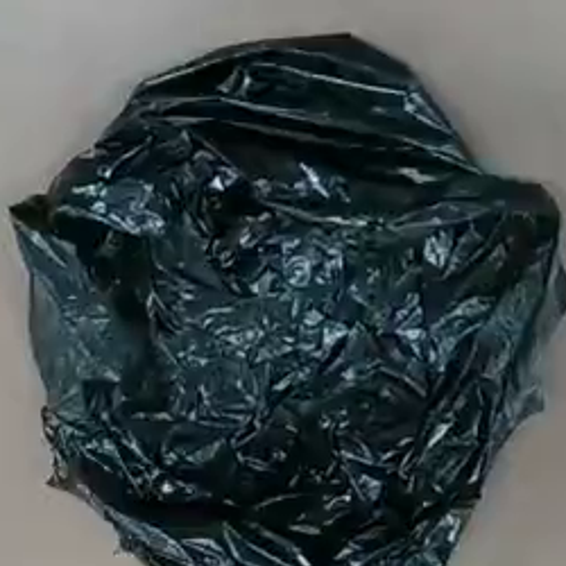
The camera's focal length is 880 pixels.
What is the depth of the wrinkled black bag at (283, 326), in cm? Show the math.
True size: about 32.9 cm
Edge pixels: (109, 522), (456, 134)
Apparent size = sqrt((456 - 109)^2 + (522 - 134)^2) = 521 px
Distance = focal length * true size / apparent size = 880 * 32.9 / 521 = 55.6 cm
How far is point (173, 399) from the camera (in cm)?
59.6
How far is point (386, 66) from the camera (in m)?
0.498
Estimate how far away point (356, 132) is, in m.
0.501
